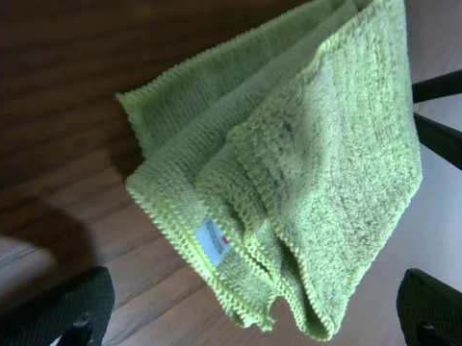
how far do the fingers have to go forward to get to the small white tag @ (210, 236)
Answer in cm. Still 1.6 centimeters.
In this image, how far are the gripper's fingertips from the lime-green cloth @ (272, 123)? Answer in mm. It's 51 millimeters.
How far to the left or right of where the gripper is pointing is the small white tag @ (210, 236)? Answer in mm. 13 millimeters to the left to line up with the small white tag @ (210, 236).
